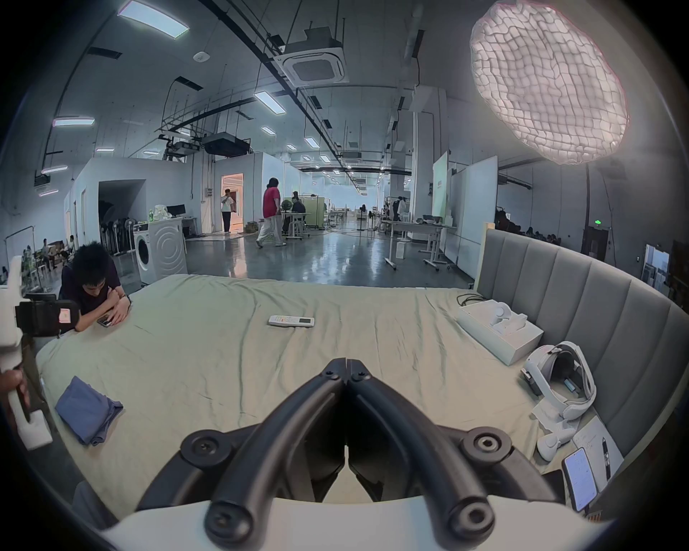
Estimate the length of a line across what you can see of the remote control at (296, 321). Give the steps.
Real size ≈ 16.0 cm
Opposite edges: (268, 320), (314, 322)
Size in pixels = √((314 − 268)² + (322 − 320)²) = 46 px
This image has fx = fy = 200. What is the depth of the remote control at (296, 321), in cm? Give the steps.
Distance from the camera = focal length × real size ÷ size in pixels = 200 × 16.0 ÷ 46 = 69.6 cm
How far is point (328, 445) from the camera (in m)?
0.069
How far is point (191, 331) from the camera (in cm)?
55.3
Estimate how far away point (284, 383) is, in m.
0.421
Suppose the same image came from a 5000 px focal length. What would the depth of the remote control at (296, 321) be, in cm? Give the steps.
Distance from the camera = focal length × real size ÷ size in pixels = 5000 × 16.0 ÷ 46 = 1739.1 cm
